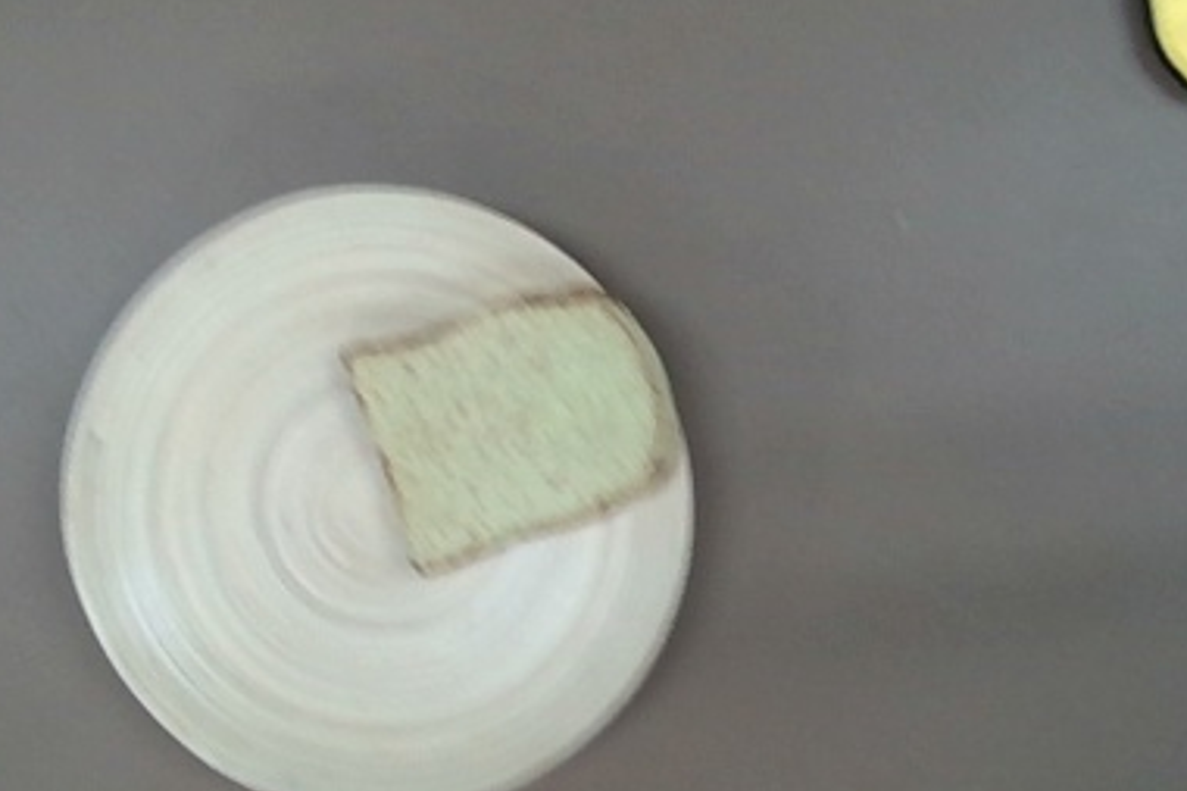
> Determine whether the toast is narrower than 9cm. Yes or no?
No
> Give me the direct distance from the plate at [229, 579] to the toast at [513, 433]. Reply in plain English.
Best guess: 16.7cm.
